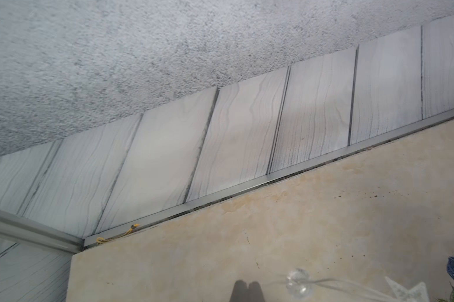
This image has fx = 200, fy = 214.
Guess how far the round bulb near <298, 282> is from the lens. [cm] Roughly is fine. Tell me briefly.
Looks like 38 cm.

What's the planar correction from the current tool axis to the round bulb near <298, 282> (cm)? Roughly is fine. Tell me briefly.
You'd move 11 cm right and 25 cm down.

